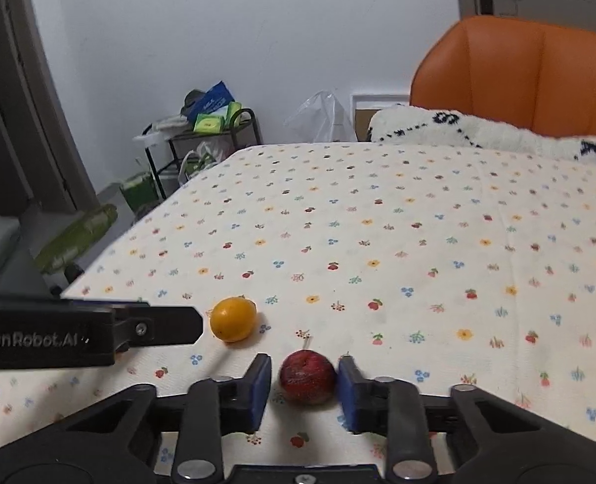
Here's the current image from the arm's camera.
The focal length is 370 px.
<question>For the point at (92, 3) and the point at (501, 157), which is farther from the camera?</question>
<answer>point at (92, 3)</answer>
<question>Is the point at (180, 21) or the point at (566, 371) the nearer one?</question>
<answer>point at (566, 371)</answer>
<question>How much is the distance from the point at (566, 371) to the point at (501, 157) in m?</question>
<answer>0.27</answer>
